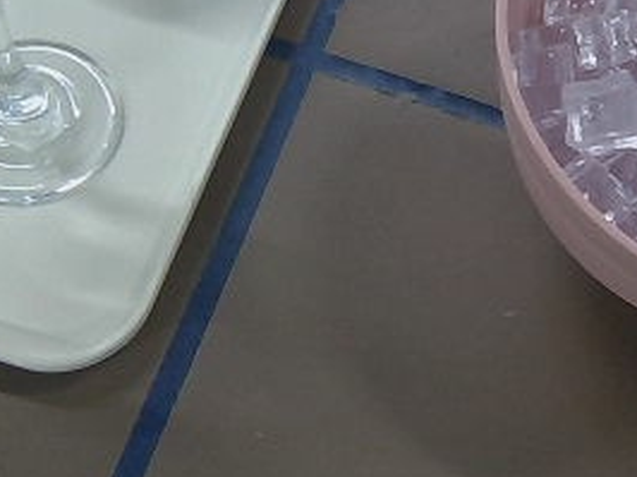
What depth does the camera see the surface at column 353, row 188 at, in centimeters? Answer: 43.6cm.
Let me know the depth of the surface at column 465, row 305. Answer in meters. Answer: 0.416m.
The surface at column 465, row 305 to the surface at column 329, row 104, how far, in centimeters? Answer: 10.1cm.
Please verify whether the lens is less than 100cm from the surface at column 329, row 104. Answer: Yes.
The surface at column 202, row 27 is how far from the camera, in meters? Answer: 0.465m.
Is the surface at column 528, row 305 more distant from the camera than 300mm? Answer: Yes.
